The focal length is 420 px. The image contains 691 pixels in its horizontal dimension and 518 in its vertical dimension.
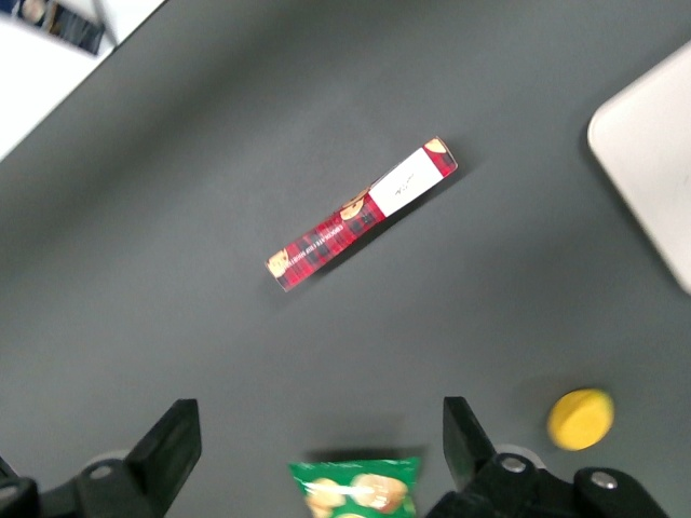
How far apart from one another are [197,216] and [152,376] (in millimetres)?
237

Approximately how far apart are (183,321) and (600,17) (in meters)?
0.60

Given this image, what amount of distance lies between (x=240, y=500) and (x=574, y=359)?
49.9 centimetres

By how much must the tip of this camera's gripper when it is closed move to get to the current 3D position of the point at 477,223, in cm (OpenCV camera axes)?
(16.2, -10.0, 32.3)

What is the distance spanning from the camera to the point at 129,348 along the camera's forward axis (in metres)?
0.58

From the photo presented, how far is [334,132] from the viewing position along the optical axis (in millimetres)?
493

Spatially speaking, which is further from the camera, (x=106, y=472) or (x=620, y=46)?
(x=620, y=46)

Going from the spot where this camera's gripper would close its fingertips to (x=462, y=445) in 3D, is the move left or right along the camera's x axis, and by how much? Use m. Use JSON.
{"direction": "right", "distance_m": 0.045}

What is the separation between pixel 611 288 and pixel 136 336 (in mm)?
608

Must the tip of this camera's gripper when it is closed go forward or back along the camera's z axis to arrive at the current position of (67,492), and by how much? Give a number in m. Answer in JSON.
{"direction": "back", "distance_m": 0.062}

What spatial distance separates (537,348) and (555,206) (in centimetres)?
17.1

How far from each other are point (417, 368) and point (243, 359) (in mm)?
229

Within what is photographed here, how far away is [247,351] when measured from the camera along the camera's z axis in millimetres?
554

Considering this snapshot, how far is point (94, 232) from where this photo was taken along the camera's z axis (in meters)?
0.55

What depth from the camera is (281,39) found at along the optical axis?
1.586 ft

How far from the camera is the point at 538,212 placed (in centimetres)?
47.7

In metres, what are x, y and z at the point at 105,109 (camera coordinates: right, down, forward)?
(-0.303, -0.193, 0.518)

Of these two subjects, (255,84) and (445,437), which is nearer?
(445,437)

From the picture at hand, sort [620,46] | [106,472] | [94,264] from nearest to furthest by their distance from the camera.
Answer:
[106,472] < [620,46] < [94,264]

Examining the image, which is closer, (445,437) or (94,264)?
(445,437)

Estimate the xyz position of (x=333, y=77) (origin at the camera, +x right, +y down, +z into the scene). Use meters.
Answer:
(-0.018, -0.218, 0.484)

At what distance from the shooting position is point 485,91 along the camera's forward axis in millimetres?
463

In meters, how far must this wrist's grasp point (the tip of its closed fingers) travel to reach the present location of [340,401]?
0.41

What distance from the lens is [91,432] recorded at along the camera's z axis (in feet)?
2.01

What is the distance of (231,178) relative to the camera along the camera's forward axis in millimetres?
518

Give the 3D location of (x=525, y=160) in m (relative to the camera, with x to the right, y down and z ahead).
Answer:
(0.199, -0.117, 0.469)

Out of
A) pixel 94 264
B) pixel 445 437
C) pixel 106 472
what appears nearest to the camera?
pixel 106 472
